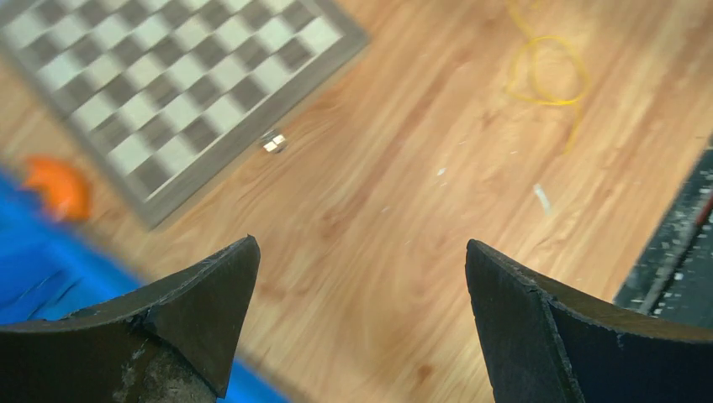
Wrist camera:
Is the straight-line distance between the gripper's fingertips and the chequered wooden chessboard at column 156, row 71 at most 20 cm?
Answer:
no
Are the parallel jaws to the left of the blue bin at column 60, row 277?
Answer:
no
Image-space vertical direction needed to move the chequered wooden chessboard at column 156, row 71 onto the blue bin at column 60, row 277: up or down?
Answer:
down
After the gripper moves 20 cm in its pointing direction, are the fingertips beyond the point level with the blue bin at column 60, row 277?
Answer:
yes
